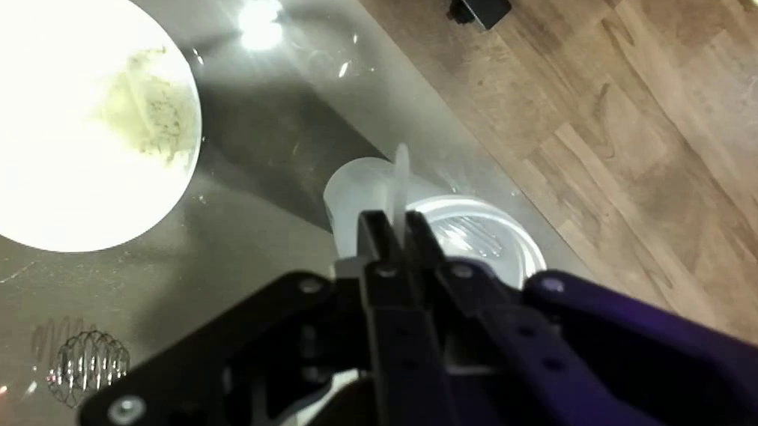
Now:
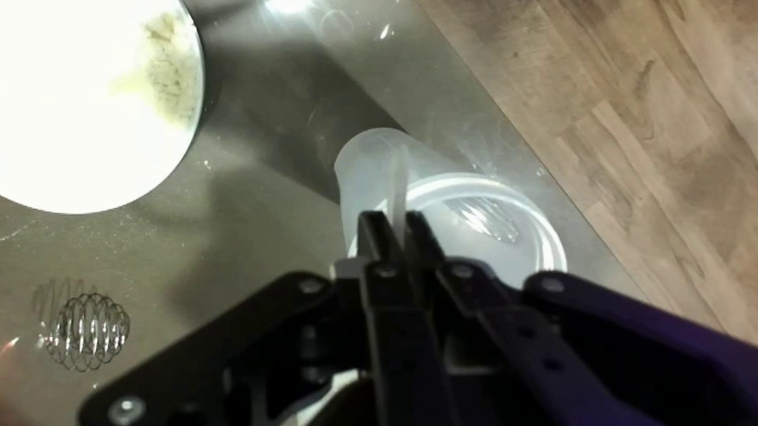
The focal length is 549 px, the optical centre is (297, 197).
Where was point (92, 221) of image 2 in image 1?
[91, 259]
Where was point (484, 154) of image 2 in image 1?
[462, 178]
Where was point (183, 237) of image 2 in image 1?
[181, 271]
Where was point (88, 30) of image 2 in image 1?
[91, 77]
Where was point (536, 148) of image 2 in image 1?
[506, 171]
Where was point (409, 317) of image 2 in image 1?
on the gripper
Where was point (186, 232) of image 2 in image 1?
[184, 265]
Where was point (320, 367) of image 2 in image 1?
on the gripper
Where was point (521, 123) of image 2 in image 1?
[490, 148]
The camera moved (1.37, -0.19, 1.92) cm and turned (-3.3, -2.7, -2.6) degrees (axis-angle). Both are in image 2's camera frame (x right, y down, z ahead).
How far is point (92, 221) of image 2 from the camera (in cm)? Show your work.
Match in image 1: (91, 259)
Lens distortion: small
With the camera's turn undone = (91, 259) rotated by (3.3, 2.7, 2.6) degrees = (119, 218)
Shift in x = 119 − 92 = 27 px
Pixels from centre = 119 − 297 = -178 px
Depth = (focal length × move right − pixels from centre × move ahead) / shift = (549 × 1.37 − (-178) × 1.92) / 27 = (752.13 − (-341.76)) / 27 = 1093.89 / 27 = 40.5 cm
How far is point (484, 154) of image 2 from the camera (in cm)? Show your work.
Match in image 1: (462, 178)
Lens distortion: small
With the camera's turn undone = (462, 178) rotated by (3.3, 2.7, 2.6) degrees = (493, 154)
Shift in x = 493 − 484 = 9 px, too small to triangulate
Depth by eye ≈ 40.8 cm
